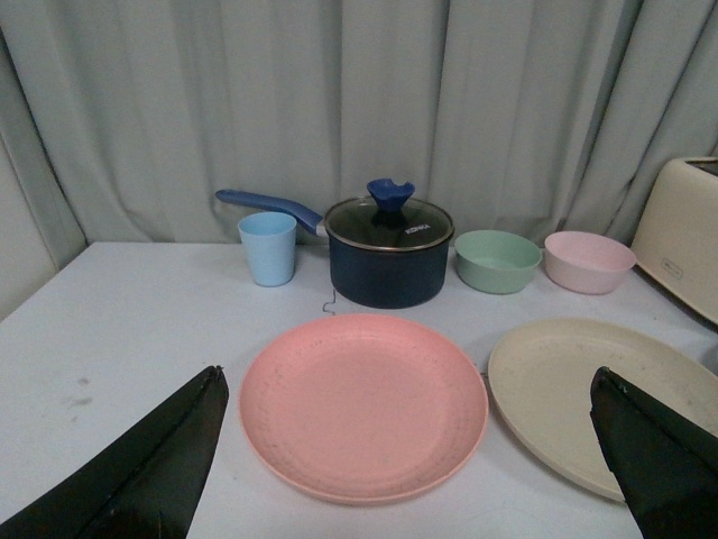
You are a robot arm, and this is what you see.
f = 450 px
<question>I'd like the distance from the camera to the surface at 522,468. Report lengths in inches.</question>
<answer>Its depth is about 14.8 in.</answer>
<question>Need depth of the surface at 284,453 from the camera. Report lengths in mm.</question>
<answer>378 mm, roughly.</answer>
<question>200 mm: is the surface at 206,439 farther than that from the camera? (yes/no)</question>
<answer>no</answer>
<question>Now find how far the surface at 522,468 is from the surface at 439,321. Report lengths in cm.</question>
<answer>Straight line: 21.6 cm.</answer>
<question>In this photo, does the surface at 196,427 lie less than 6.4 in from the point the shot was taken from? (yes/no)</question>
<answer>yes</answer>
